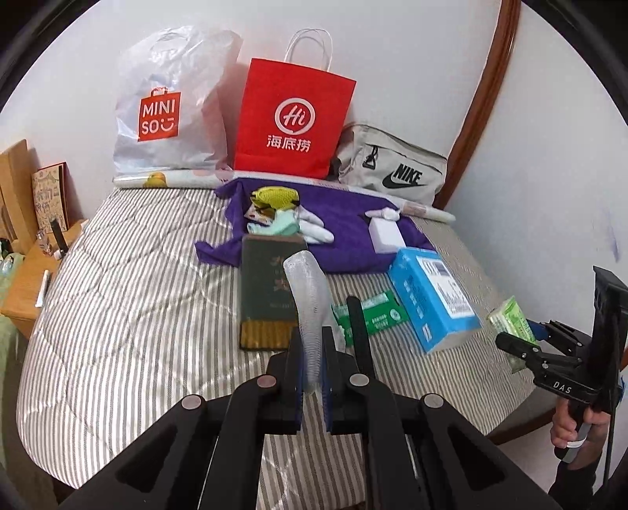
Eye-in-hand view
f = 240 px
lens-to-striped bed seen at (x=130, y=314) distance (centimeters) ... 21.7
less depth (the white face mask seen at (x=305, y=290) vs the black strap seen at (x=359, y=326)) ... white face mask
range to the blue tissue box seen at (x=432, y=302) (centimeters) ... 28.2
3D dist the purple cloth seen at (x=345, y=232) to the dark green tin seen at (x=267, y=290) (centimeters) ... 25.7
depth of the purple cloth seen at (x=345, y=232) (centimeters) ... 43.5
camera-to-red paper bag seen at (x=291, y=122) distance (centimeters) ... 43.3
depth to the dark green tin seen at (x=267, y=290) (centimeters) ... 21.9
